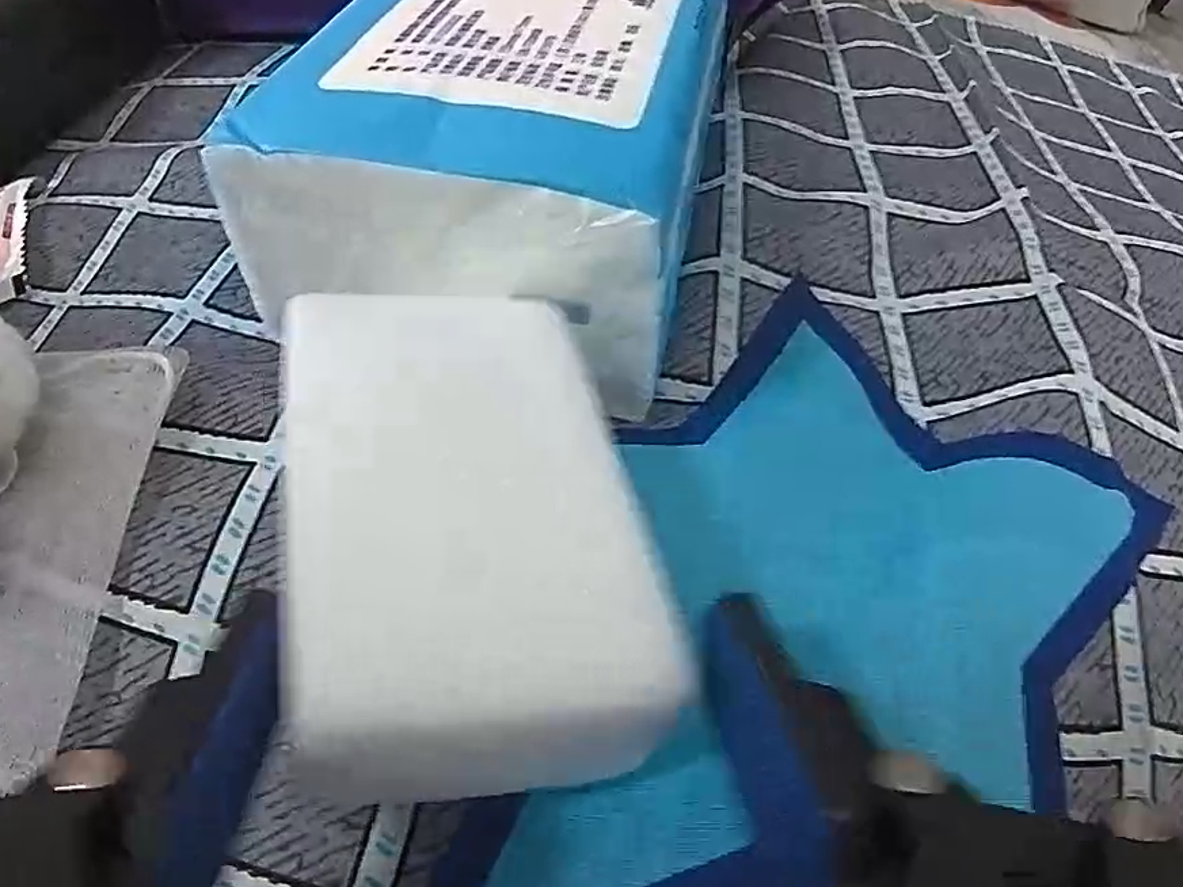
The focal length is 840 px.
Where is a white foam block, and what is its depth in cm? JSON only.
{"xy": [485, 629], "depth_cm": 10.0}
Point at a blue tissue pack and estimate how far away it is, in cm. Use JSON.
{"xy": [493, 121], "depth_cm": 14.4}
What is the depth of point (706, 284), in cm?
19.4
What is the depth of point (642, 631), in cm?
10.1
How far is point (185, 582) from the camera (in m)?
0.143
